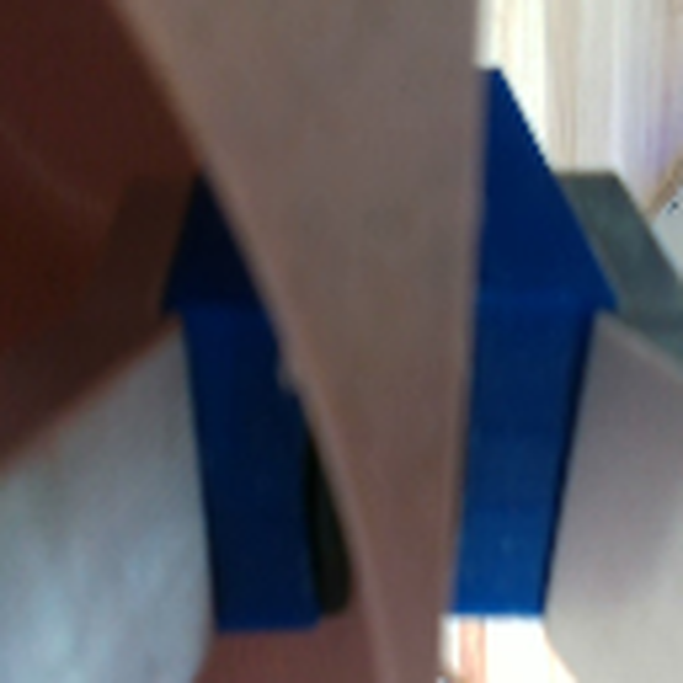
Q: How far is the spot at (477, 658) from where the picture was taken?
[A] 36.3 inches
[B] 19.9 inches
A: A
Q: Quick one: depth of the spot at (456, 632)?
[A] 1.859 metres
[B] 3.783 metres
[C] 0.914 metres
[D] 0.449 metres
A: C
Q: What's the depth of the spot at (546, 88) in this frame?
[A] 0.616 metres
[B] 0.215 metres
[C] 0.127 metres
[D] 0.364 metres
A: A
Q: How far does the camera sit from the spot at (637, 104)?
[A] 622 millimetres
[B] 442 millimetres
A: A
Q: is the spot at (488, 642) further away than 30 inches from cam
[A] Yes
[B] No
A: A
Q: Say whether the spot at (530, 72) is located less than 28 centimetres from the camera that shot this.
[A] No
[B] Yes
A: A
